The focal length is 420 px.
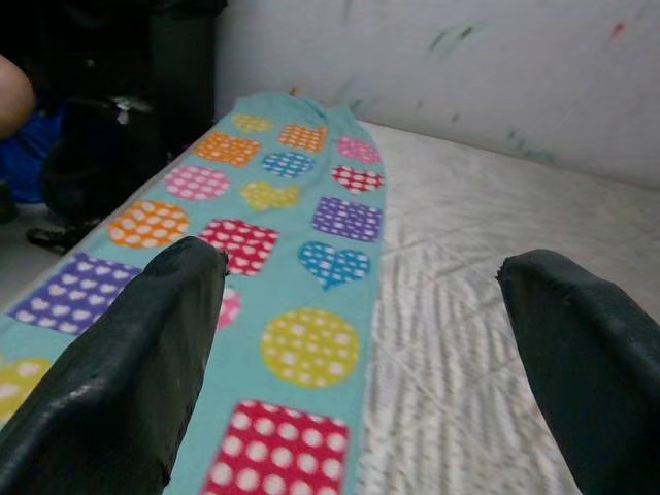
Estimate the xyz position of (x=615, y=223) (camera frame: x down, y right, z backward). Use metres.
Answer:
(-0.056, 0.700, -1.031)

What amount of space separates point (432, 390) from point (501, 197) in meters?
0.646

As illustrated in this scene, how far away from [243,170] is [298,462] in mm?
629

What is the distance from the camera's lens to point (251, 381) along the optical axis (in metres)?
0.509

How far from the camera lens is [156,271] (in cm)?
7.7

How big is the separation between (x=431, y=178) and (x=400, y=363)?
602 mm

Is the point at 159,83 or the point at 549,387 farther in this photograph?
the point at 159,83

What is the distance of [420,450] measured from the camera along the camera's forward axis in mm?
474

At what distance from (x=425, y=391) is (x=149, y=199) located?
0.578 metres

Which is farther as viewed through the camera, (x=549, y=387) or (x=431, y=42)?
(x=431, y=42)

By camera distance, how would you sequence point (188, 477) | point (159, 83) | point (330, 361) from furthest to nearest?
1. point (159, 83)
2. point (330, 361)
3. point (188, 477)

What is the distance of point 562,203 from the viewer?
3.496ft

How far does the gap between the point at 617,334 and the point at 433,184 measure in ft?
3.266

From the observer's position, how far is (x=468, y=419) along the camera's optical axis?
0.516m

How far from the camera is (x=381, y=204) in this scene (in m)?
0.901

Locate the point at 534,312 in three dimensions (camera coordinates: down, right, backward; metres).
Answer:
(0.014, 0.043, -0.088)

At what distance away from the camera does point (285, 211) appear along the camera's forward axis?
81.3 cm

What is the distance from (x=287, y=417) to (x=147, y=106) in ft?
3.011

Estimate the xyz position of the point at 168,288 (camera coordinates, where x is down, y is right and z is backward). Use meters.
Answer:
(0.007, -0.027, -0.071)

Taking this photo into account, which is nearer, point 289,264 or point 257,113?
point 289,264

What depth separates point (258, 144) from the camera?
100.8cm

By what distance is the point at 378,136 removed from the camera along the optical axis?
1.206m

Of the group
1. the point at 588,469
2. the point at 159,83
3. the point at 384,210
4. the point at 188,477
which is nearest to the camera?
the point at 588,469
